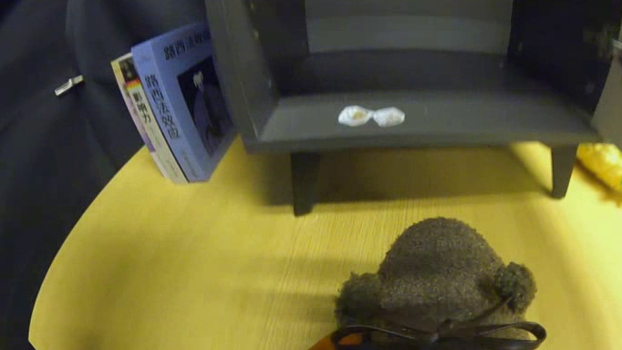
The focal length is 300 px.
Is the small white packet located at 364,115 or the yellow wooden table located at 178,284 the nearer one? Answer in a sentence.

The small white packet is in front.

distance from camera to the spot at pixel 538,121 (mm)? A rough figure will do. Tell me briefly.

Depth: 218mm.

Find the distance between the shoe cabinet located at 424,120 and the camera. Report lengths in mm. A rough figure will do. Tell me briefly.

240mm or so.

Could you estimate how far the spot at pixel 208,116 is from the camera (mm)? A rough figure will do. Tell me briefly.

Looks like 452mm.

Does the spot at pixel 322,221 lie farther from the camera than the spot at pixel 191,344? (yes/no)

Yes.

